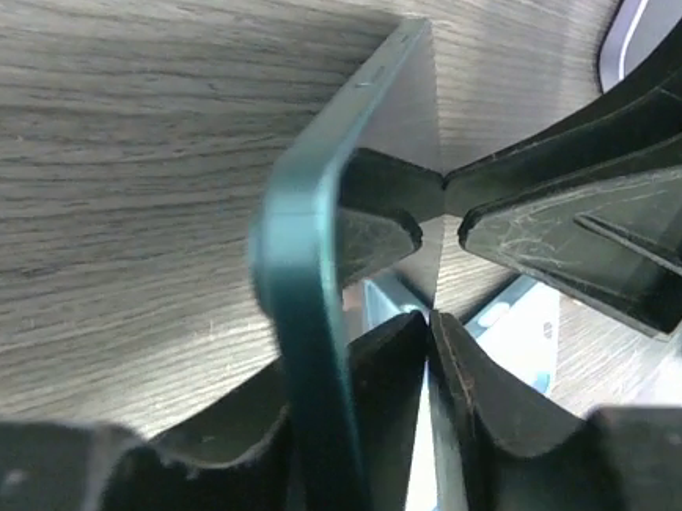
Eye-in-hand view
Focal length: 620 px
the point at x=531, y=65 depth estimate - 9.9 inches
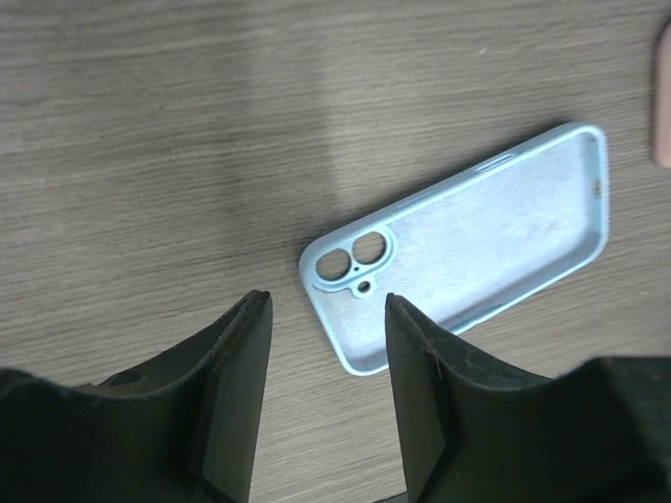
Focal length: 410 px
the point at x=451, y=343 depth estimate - 3.8 inches
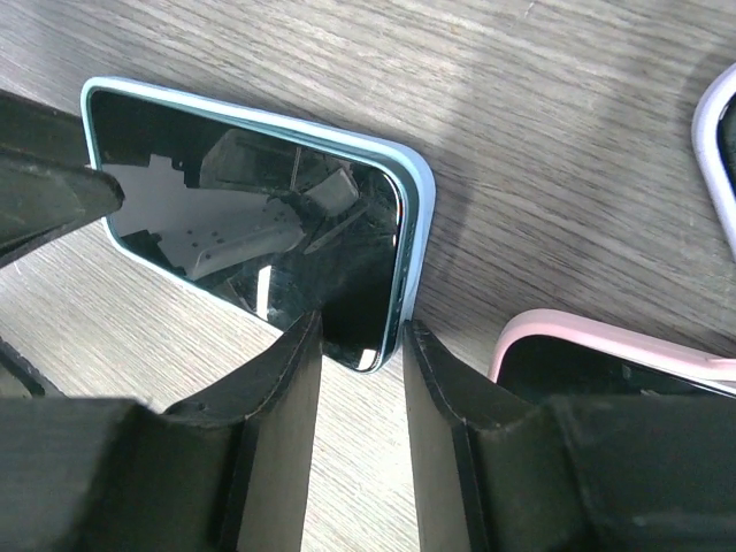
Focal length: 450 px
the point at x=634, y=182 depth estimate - 4.2 inches
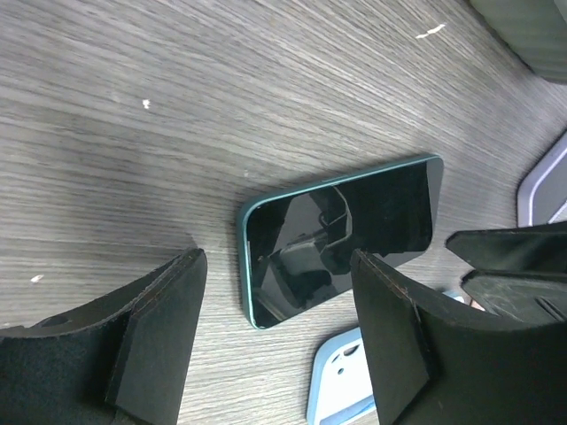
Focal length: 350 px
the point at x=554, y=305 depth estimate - 7.1 inches
